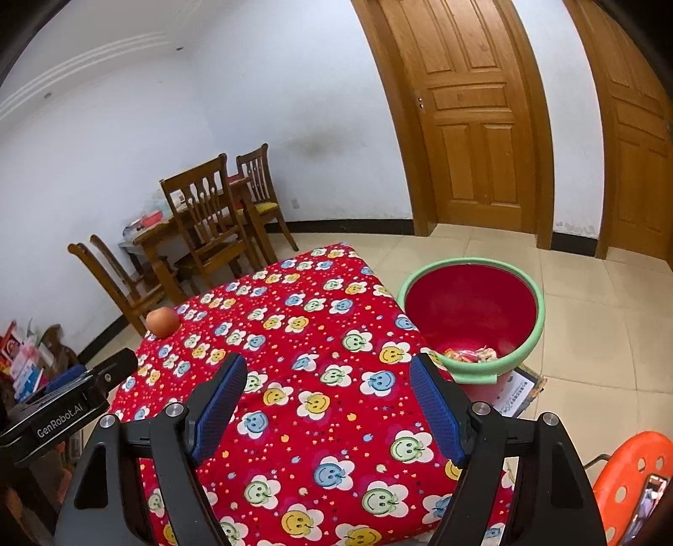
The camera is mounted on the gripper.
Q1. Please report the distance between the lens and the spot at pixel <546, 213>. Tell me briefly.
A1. 1.09 meters from the camera.

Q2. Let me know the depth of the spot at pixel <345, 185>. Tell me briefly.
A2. Maybe 1.90 meters.

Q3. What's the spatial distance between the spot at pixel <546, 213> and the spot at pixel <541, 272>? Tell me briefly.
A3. Straight line: 0.38 meters.

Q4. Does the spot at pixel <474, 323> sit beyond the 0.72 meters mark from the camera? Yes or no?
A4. No.

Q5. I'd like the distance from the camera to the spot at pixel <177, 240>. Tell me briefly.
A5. The camera is 2.21 meters from the spot at pixel <177, 240>.

